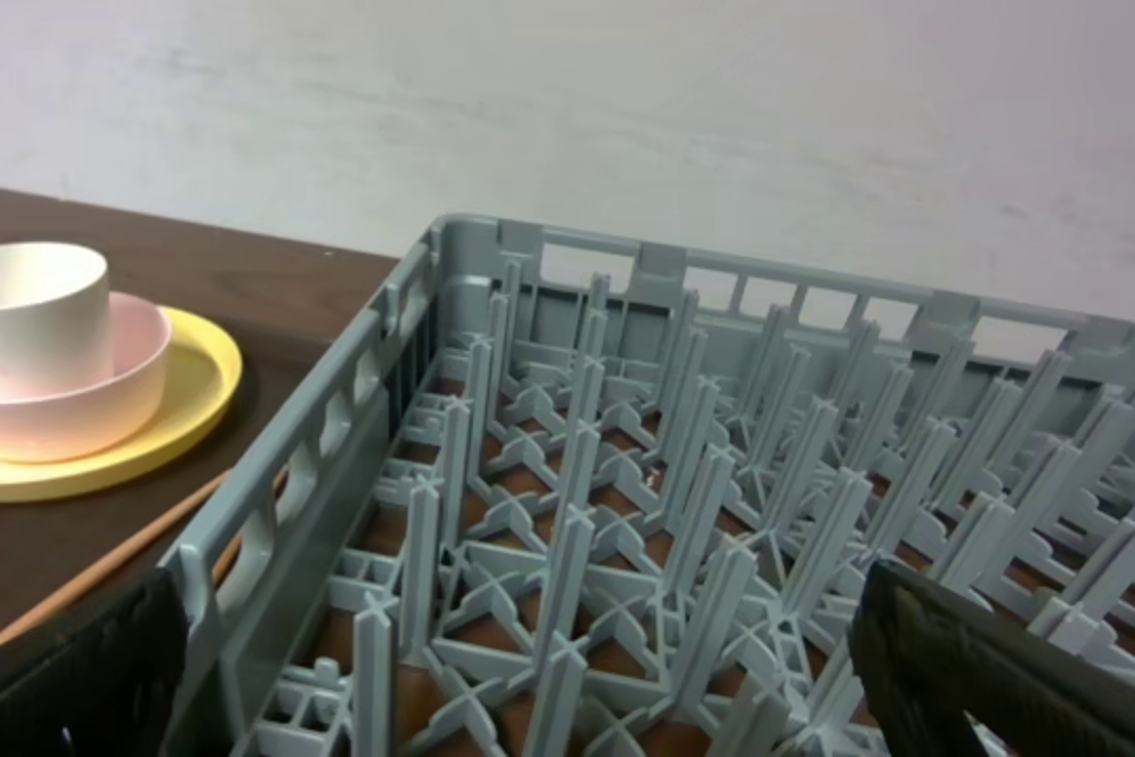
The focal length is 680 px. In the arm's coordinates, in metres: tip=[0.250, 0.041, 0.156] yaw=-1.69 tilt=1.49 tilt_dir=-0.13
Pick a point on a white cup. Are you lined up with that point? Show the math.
White cup: at (30, 322)
Where the gripper would land if lowered straight down: below the image
Gap right in the image: about -0.207 m
Gap up in the image: about 0.208 m
Image right, in the arm's axes = (cos(yaw), sin(yaw)) = (cos(-1.69), sin(-1.69)) = (-0.119, -0.993)
Image up, in the arm's axes = (-sin(yaw), cos(yaw)) = (0.993, -0.119)
Move = gap right * image right + gap up * image up = -0.207 * (-0.119, -0.993) + 0.208 * (0.993, -0.119) = (0.231, 0.181) m
New position = tip + move = (0.250, 0.041) + (0.231, 0.181) = (0.481, 0.222) m
Distance to move = sqrt(0.231^2 + 0.181^2) = 0.293 m
Lined up (within 0.02 m)? 0.293 >= 0.02, so no
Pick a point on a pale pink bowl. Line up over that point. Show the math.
Pale pink bowl: at (57, 427)
Where the gripper would land if lowered straight down: below the image
Gap right in the image: about -0.206 m
Gap up in the image: about 0.204 m
Image right, in the arm's axes = (cos(yaw), sin(yaw)) = (cos(-1.69), sin(-1.69)) = (-0.119, -0.993)
Image up, in the arm's axes = (-sin(yaw), cos(yaw)) = (0.993, -0.119)
Move = gap right * image right + gap up * image up = -0.206 * (-0.119, -0.993) + 0.204 * (0.993, -0.119) = (0.227, 0.180) m
New position = tip + move = (0.250, 0.041) + (0.227, 0.180) = (0.477, 0.221) m
Distance to move = sqrt(0.227^2 + 0.180^2) = 0.290 m
Lined up to begin with (within 0.02 m)? 0.290 >= 0.02, so no
